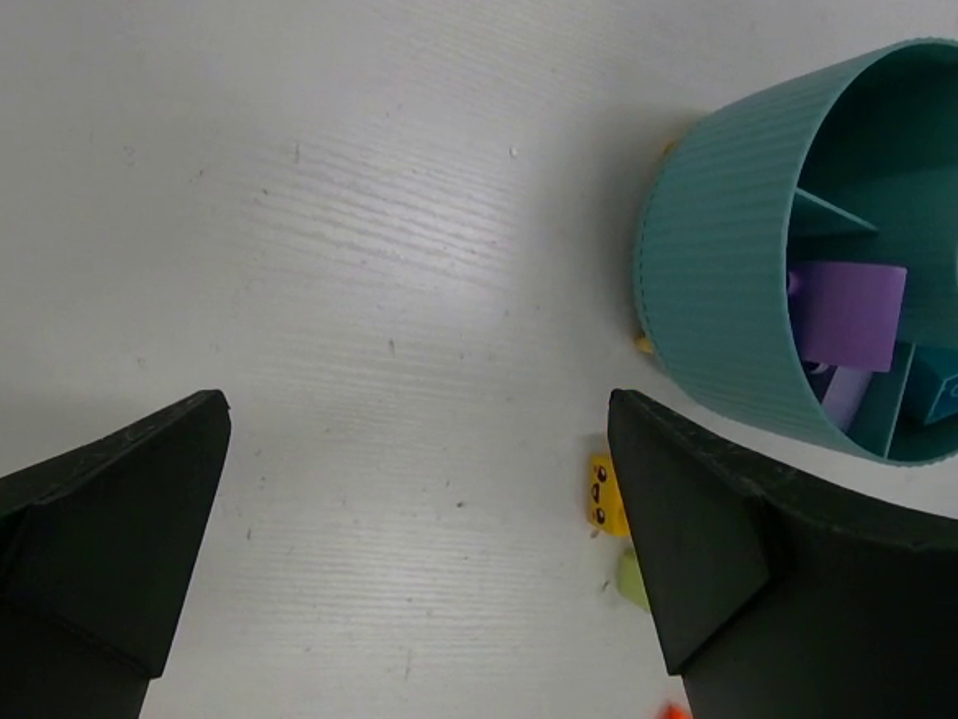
L/R of the small round teal plastic dish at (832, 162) w.r.t. gripper: right
the small round teal plastic dish forward distance from tips along the approach axis: 14.7 cm
